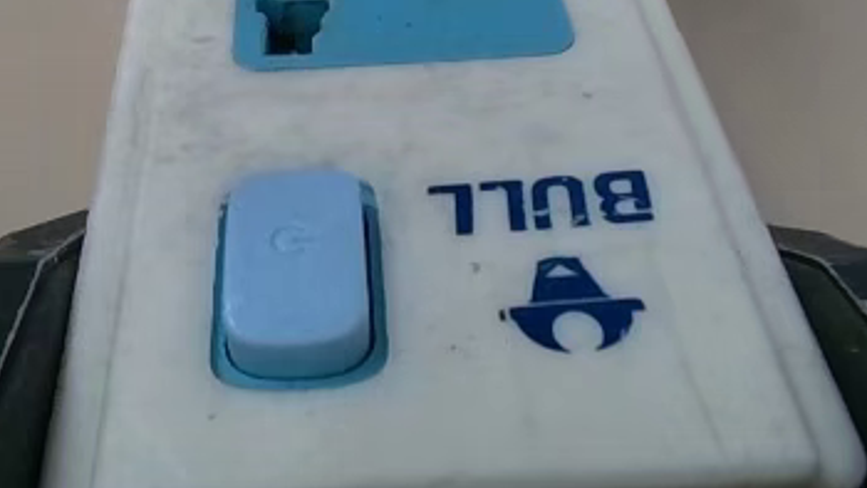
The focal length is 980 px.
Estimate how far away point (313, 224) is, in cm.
7.1
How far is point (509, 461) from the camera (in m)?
0.06
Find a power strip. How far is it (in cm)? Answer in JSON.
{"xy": [447, 372], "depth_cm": 6.7}
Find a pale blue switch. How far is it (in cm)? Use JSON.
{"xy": [298, 276], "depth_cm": 6.8}
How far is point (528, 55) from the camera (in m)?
0.09
